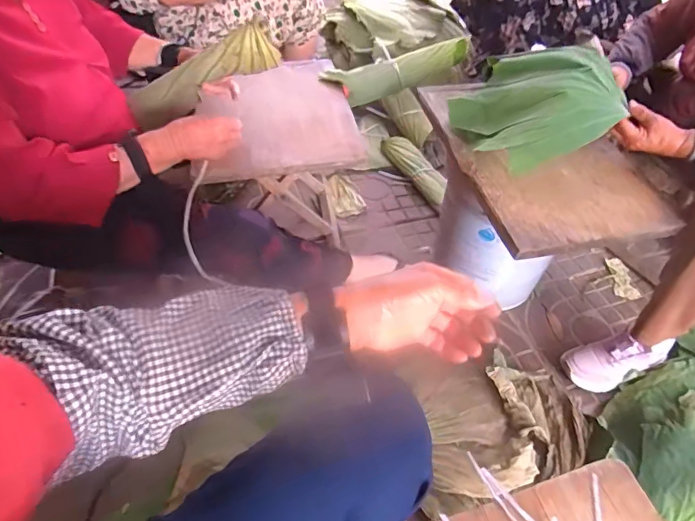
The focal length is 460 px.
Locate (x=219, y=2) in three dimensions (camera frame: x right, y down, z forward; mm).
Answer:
(-347, -707, 1258)

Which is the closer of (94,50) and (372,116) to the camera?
(94,50)

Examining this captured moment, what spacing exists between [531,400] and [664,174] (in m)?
0.818

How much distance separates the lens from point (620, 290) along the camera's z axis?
110.1 centimetres

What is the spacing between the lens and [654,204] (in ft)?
2.436

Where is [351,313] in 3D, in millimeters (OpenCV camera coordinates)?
(4, 44, 379)

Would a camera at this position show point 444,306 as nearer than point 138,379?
No

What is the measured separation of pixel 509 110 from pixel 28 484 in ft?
2.684

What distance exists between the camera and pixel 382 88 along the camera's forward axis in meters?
1.070

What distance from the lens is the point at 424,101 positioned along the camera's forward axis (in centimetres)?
95.1

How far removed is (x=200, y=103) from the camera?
0.917 meters

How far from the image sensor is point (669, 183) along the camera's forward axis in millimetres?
1238

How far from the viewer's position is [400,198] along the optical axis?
1327 millimetres

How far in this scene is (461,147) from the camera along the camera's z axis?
2.673 ft

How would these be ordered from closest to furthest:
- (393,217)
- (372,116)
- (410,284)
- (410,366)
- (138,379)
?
(138,379), (410,284), (410,366), (393,217), (372,116)

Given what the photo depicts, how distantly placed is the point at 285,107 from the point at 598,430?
2.924ft

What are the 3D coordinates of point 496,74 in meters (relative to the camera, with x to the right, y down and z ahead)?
(0.291, -0.361, 0.869)

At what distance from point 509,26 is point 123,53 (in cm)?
99.6

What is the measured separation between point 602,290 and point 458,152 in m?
0.590

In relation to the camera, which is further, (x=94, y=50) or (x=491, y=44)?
(x=491, y=44)

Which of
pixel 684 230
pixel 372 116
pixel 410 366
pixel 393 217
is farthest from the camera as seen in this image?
pixel 372 116

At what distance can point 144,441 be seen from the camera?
0.354m

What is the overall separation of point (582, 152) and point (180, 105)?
0.777 m
